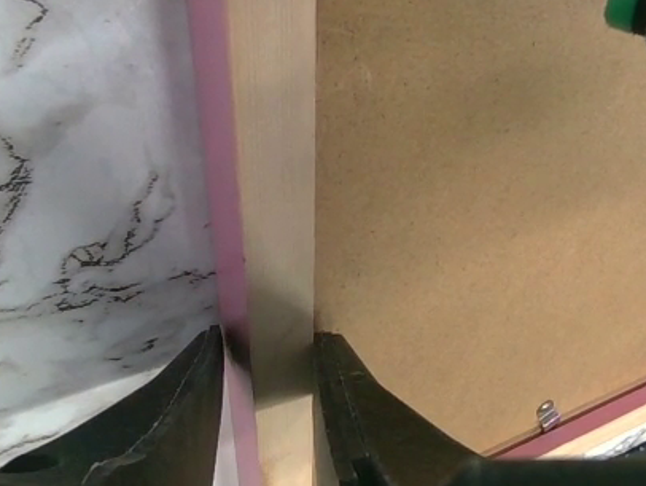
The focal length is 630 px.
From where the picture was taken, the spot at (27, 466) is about 69 mm away.
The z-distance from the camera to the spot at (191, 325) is 146 mm.
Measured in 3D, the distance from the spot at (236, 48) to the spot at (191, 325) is 71 mm.
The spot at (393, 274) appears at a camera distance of 157 mm.
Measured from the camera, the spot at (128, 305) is 134 mm away.
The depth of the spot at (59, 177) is 113 mm.
